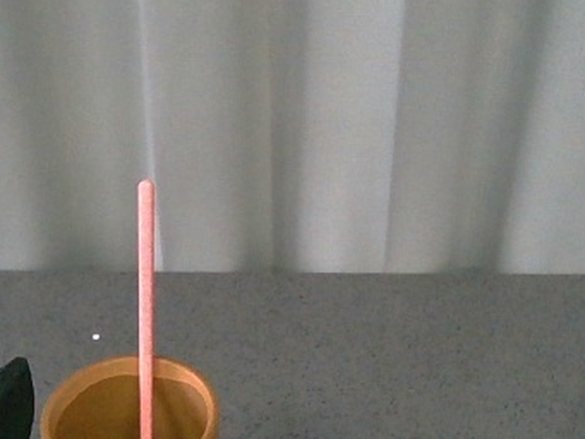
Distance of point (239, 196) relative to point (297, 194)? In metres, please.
approximately 0.053 metres
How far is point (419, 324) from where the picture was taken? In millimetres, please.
approximately 581 millimetres
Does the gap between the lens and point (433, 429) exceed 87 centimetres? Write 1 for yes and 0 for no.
0
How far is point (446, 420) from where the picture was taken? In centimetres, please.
approximately 48.5 centimetres
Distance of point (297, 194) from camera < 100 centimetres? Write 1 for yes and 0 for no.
1
